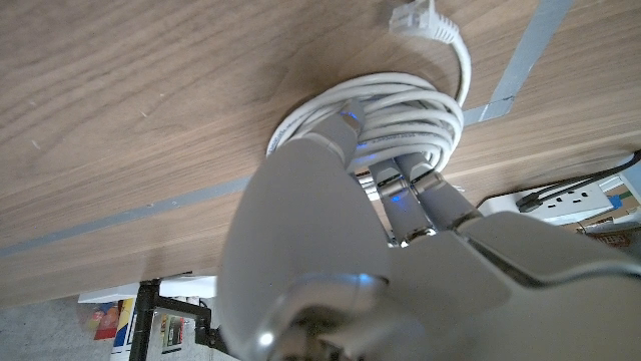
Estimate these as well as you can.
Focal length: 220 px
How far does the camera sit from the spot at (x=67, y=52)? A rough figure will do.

I'd estimate 11 centimeters.

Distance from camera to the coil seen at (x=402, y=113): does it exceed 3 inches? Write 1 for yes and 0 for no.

1

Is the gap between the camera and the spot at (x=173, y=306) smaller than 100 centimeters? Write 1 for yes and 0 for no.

1

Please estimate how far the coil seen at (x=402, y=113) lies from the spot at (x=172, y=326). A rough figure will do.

Around 132 centimeters.

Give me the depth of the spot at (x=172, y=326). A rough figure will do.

Around 103 centimeters.

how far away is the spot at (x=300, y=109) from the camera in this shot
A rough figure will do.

Close to 14 centimeters.

